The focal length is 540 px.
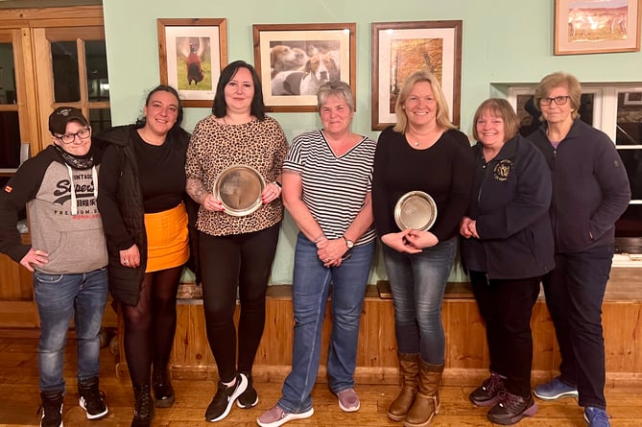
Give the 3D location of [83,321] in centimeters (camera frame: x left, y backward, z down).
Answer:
(97, -219, 44)

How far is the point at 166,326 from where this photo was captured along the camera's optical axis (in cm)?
234

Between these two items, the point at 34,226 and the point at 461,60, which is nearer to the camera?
the point at 34,226

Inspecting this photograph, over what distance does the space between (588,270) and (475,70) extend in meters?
1.03

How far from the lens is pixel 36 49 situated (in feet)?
9.91

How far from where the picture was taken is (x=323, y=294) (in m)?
2.26

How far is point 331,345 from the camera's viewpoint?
243cm

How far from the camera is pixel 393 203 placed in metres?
2.08

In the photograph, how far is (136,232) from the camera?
2.10m

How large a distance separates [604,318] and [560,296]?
1.11 feet

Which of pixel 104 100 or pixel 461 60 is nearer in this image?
pixel 461 60

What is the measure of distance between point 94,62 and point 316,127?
1.36m

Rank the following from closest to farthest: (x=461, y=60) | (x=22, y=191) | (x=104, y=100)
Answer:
(x=22, y=191) < (x=461, y=60) < (x=104, y=100)

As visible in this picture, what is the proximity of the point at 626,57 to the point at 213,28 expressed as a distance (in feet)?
6.26

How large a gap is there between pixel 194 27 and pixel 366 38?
2.65 ft

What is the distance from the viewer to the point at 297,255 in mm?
2248

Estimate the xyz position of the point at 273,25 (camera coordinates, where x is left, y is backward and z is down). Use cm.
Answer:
(22, -251, -88)

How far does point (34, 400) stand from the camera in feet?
8.12

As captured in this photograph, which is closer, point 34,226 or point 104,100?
point 34,226

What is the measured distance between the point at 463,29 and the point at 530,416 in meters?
1.74

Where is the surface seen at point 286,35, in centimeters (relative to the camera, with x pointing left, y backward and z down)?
(16, -252, -83)

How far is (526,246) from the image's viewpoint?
2080mm

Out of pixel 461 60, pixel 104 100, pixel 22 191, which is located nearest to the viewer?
pixel 22 191
